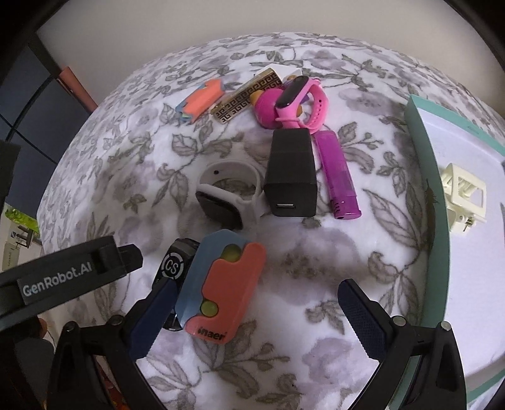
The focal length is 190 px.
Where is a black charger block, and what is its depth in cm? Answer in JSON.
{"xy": [292, 176], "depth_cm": 10.3}
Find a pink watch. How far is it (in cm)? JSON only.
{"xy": [299, 97], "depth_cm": 12.5}
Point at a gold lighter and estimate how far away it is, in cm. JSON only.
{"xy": [246, 93], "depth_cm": 16.4}
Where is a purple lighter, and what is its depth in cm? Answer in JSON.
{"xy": [339, 176], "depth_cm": 13.2}
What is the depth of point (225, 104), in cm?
17.1
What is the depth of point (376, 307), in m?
0.071
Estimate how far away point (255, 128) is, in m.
0.177
